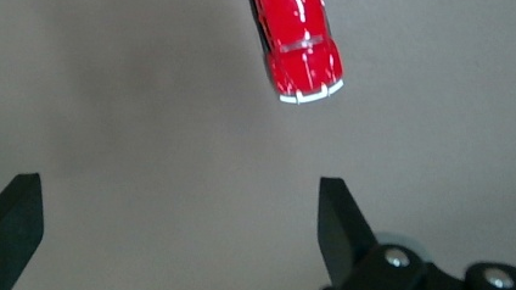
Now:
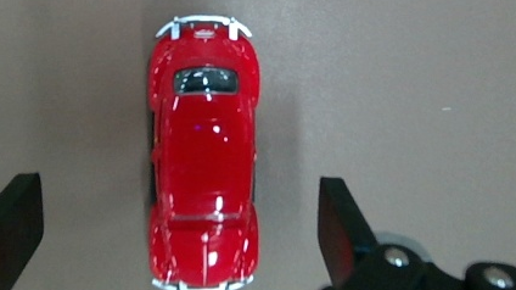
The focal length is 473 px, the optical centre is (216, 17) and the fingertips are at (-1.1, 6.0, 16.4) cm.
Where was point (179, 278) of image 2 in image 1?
[296, 88]
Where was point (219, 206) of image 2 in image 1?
[307, 37]
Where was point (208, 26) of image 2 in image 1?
out of view
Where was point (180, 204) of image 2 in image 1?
[284, 42]
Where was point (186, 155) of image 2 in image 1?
[280, 12]
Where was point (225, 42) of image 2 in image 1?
out of view
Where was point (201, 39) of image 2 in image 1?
out of view
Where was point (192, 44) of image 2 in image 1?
out of view
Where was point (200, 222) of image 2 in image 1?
[299, 50]
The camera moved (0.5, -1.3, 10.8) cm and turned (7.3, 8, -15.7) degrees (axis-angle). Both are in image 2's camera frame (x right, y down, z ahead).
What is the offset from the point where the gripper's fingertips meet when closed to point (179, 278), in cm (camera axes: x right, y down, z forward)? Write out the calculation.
Match in image 1: (296, 88)
Lens distortion: small
Without the rotation = (296, 88) rotated by (-7.3, -8, 15.7) degrees = (200, 160)
Shift in y = 160 − 278 = -118 px
Pixels from centre = 160 − 17 = 143 px
Depth = (focal length × move down − pixels from centre × move ahead) ÷ shift = (473 × (-1.3) − 143 × 10.8) ÷ (-118) = (-614.9 − 1544.4) ÷ (-118) = -2159.3 ÷ (-118) = 18.3 cm
Right of the camera = (x − centre x) × depth ÷ focal length = (179 − 216) × 18.3 ÷ 473 = -1.4 cm
Down from the camera = (y − centre y) × depth ÷ focal length = (278 − 17) × 18.3 ÷ 473 = 10.1 cm
From the fingertips = (right, down, depth) − fingertips = (-1.4, 10.1, 18.3) − (-1.1, 6.0, 16.4) = (-0.3, 4.1, 1.9) cm
Would closing now pinch that exact spot? no
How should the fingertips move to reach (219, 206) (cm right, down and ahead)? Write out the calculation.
Match in image 1: (307, 37)
Lens distortion: small
Without the rotation = (307, 37) rotated by (-7.3, -8, 15.7) degrees = (225, 112)
Shift in y = 112 − 206 = -94 px
Pixels from centre = 112 − 17 = 95 px
Depth = (focal length × move down − pixels from centre × move ahead) ÷ shift = (473 × (-1.3) − 95 × 10.8) ÷ (-94) = (-614.9 − 1026) ÷ (-94) = -1640.9 ÷ (-94) = 17.5 cm
Right of the camera = (x − centre x) × depth ÷ focal length = (219 − 216) × 17.5 ÷ 473 = 0.1 cm
Down from the camera = (y − centre y) × depth ÷ focal length = (206 − 17) × 17.5 ÷ 473 = 7.0 cm
From the fingertips = (right, down, depth) − fingertips = (0.1, 7.0, 17.5) − (-1.1, 6.0, 16.4) = (1.2, 1.0, 1.1) cm
Would closing now pinch that exact spot? maybe
